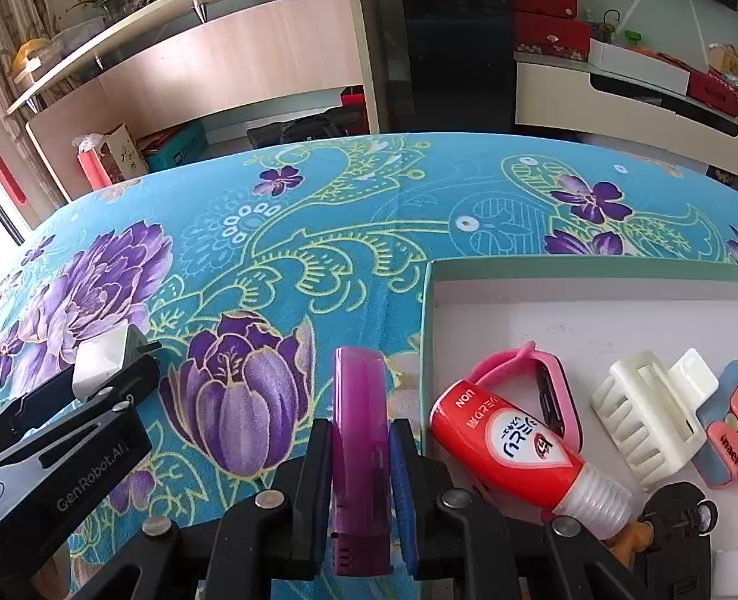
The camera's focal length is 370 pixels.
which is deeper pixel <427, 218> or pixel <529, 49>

Pixel <529, 49> is the more distant one.

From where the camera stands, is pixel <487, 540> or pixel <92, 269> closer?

Pretty sure it's pixel <487, 540>.

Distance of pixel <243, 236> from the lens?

9.8 in, roughly.

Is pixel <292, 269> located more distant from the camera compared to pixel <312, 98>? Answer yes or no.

No.

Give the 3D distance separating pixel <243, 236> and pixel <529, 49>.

Looks like 51.9 in.

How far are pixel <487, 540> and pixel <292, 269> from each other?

About 7.4 in, straight-line.

